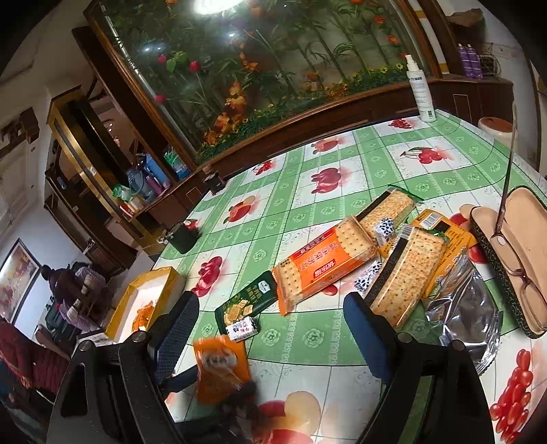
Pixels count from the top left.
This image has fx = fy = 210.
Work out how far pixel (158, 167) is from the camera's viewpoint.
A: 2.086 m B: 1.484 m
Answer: B: 1.484 m
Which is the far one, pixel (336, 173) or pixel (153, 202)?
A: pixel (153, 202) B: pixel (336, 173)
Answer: A: pixel (153, 202)
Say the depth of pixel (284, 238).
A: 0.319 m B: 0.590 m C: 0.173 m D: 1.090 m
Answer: A: 0.319 m
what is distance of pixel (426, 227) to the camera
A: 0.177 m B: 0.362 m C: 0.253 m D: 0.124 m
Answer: A: 0.177 m
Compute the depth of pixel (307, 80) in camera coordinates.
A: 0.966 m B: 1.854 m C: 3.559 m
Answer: A: 0.966 m
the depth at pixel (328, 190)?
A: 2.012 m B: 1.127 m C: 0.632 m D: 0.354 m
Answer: D: 0.354 m
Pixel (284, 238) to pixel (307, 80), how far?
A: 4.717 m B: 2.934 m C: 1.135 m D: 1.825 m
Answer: C: 1.135 m
